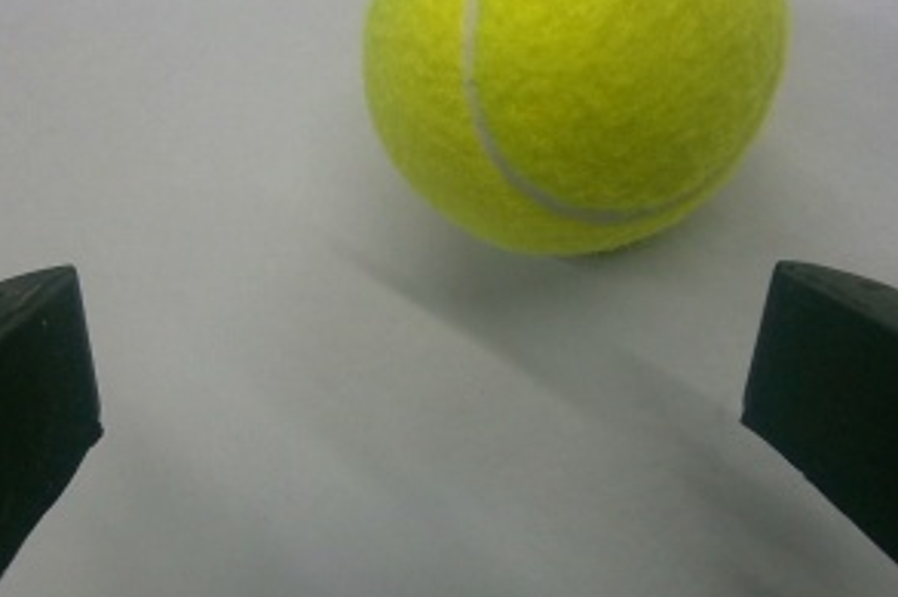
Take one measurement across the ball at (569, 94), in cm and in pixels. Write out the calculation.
Physical size ~ 5.9 cm
Opposite edges: (366, 94), (773, 94)
Size in pixels = 773 - 366 = 407 px
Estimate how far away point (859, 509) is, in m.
0.072
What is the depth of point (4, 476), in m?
0.069
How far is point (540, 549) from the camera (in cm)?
11.3
